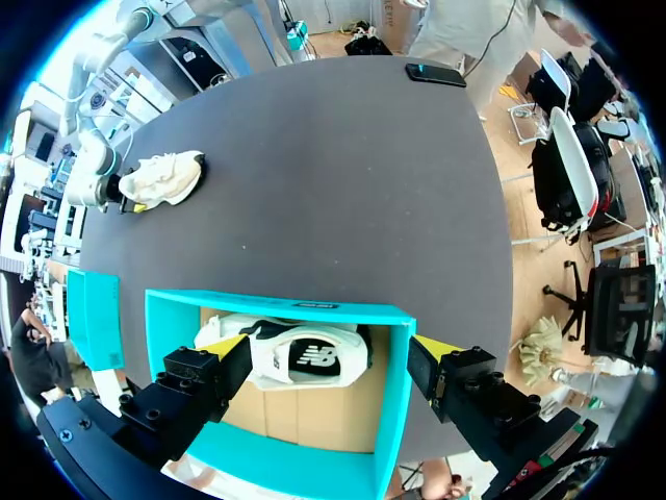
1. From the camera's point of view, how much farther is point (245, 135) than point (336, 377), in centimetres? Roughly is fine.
18 cm
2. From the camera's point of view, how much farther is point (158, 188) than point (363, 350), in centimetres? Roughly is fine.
13 cm
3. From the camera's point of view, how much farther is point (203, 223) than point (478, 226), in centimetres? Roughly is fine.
8 cm
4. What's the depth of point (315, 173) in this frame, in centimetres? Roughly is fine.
38 cm
